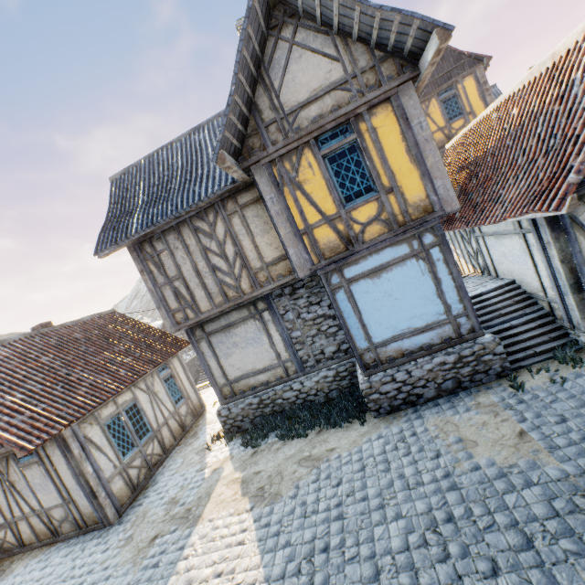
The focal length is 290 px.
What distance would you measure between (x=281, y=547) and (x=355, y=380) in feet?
15.6

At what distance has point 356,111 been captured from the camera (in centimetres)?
661

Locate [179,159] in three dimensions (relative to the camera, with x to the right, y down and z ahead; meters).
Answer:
(-3.74, -4.41, 9.70)

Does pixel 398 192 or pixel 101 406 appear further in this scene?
pixel 101 406

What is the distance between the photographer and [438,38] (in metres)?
5.27

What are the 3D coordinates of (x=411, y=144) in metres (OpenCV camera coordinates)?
(2.68, -3.32, 6.58)

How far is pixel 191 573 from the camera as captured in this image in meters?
5.38

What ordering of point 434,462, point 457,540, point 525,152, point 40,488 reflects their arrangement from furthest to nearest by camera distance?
point 40,488
point 525,152
point 434,462
point 457,540

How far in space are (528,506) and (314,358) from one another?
588 centimetres

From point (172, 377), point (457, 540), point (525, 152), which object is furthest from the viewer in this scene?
point (172, 377)

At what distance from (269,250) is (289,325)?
2.47m

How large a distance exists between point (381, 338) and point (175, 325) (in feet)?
20.1

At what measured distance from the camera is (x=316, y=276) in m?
8.86

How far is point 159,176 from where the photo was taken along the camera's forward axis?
9648mm

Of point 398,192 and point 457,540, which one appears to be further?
point 398,192

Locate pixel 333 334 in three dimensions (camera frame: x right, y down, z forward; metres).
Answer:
(1.26, 1.29, 9.07)

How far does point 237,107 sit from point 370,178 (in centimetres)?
333

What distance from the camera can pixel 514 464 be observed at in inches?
185

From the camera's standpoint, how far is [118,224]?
8.88 metres

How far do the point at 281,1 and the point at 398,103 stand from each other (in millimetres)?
3351

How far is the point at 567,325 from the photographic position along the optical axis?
6.81 metres

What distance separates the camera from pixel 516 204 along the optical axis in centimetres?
650
